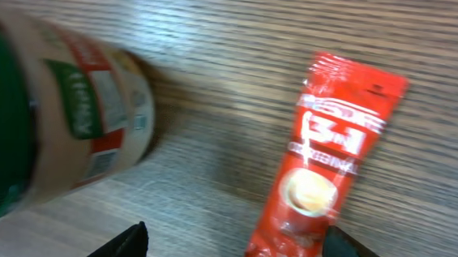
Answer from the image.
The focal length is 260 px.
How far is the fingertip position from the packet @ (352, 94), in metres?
0.067
